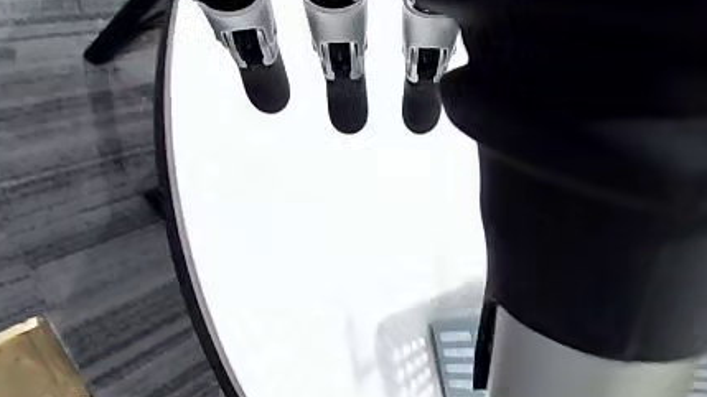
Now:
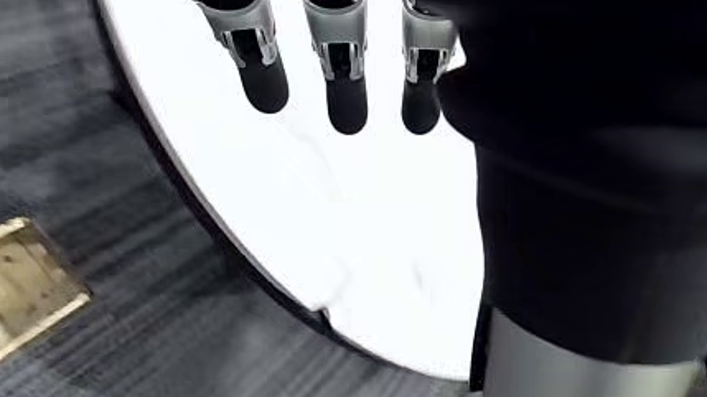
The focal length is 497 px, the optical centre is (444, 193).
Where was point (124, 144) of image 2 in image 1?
[152, 244]
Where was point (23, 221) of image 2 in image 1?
[39, 321]
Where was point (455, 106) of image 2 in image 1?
on the gripper
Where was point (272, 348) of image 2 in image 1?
out of view
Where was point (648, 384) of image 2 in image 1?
on the gripper
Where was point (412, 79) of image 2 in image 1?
on the gripper
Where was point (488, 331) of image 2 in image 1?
on the gripper
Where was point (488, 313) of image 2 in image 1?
on the gripper
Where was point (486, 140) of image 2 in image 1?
on the gripper
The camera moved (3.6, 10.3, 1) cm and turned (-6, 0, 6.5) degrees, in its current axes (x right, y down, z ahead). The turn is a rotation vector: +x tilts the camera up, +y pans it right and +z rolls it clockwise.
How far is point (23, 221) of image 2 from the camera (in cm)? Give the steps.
In image 1: (39, 321)
Lens distortion: small
Without the rotation = (39, 321) rotated by (6, 0, -6.5) degrees = (63, 310)
Parallax in y = 310 - 221 = 89 px
Pixels from centre = 310 - 193 = 117 px
Depth = (focal length * move down - pixels from centre * move ahead) / parallax = (497 * 10.3 - 117 * 1) / 89 = (5119.1 - 117) / 89 = 5002.1 / 89 = 56.2 cm
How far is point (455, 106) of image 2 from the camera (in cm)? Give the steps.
In image 1: it moves with the camera, so can't triangulate
Depth by eye: about 6.9 cm
